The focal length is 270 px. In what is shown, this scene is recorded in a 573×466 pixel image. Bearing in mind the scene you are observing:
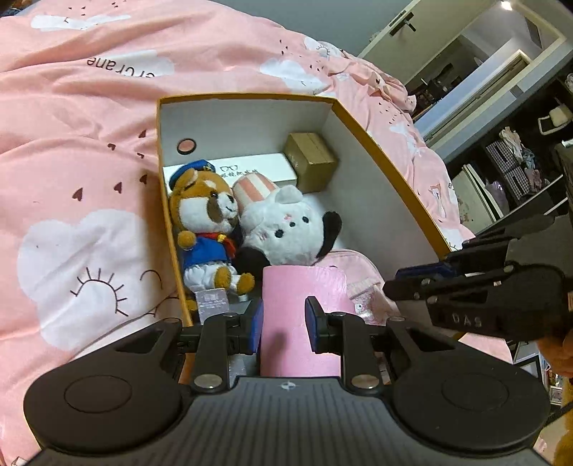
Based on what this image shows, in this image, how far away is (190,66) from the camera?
1.169 ft

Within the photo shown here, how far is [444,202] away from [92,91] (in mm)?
801

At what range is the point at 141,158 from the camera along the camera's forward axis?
271 millimetres

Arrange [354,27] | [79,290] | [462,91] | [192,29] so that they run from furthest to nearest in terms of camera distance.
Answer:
[462,91], [354,27], [192,29], [79,290]

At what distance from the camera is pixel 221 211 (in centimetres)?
22.7

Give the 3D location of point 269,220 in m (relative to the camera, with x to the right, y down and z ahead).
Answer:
(-0.015, -0.016, 0.240)

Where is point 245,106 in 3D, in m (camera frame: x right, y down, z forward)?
(-0.046, -0.147, 0.271)

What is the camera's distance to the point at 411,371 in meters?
0.058

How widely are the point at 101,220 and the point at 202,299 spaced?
0.123m

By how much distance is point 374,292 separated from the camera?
0.823ft

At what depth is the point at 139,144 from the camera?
0.279 metres

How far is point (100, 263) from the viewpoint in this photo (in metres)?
0.192

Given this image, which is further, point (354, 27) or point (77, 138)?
point (354, 27)

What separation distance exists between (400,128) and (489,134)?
142.8cm

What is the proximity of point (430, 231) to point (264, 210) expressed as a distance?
0.523 feet

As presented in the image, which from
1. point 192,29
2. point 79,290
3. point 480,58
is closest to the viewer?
point 79,290

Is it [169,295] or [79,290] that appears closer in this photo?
[79,290]

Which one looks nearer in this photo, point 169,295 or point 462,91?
point 169,295

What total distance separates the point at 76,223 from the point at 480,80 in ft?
11.709

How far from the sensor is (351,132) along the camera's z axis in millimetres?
297

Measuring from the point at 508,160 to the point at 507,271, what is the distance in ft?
6.986

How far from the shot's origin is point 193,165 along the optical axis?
0.235 meters

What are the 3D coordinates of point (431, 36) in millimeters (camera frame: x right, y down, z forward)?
(1157, -1619, 1439)
